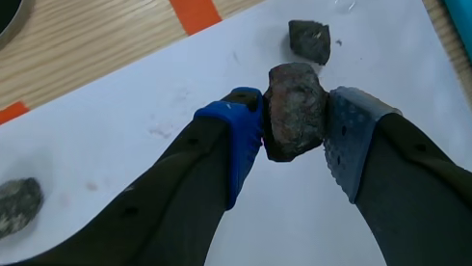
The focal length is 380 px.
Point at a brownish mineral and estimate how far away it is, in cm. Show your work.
Position in the image: (293, 120)
Endpoints: (296, 63), (296, 156)
Apparent size = 156 − 63 = 93 px
True size ≈ 3.5 cm
Depth = focal length × true size ÷ apparent size = 380 × 3.5 ÷ 93 = 14.3 cm
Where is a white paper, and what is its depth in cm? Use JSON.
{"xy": [326, 247], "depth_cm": 20.1}
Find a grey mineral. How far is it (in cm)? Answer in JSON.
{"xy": [7, 210], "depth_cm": 14.8}
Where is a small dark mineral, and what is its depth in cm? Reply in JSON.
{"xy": [308, 40], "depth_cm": 18.8}
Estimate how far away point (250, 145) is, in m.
0.14
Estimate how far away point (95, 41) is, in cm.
18.0
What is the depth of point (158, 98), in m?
0.18
